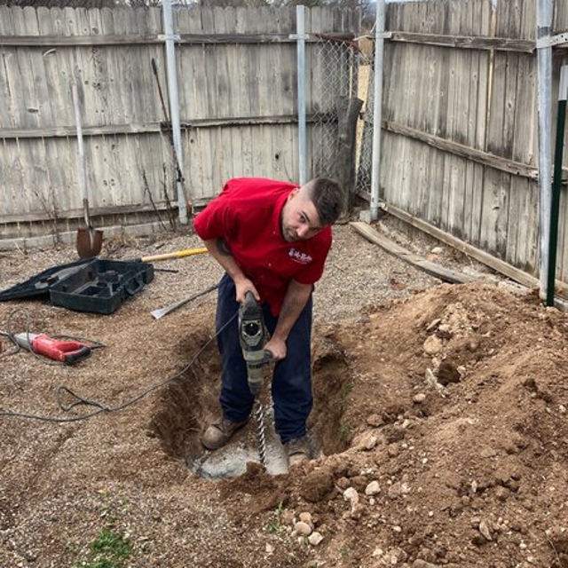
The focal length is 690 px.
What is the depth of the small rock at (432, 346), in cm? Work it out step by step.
Edge pixels: (432, 334), (432, 355)
Actual size ~ 14.5 cm
Size in pixels = 355 - 334 = 21 px
Distance from the camera = focal length * actual size / size in pixels = 690 * 14.5 / 21 = 476.4 cm
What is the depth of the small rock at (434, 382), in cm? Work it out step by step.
Edge pixels: (425, 369), (444, 396)
Actual size ~ 21.8 cm
Size in pixels = sqrt((444 - 425)**2 + (396 - 369)**2) = 33 px
Distance from the camera = focal length * actual size / size in pixels = 690 * 21.8 / 33 = 455.8 cm
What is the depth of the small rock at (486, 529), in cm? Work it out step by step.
Edge pixels: (481, 520), (490, 540)
Actual size ~ 9.8 cm
Size in pixels = sqrt((490 - 481)**2 + (540 - 520)**2) = 22 px
Distance from the camera = focal length * actual size / size in pixels = 690 * 9.8 / 22 = 307.4 cm
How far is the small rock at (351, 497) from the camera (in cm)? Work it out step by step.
Edge pixels: (351, 486), (351, 508)
Actual size ~ 10.5 cm
Size in pixels = 508 - 486 = 22 px
Distance from the camera = focal length * actual size / size in pixels = 690 * 10.5 / 22 = 329.3 cm
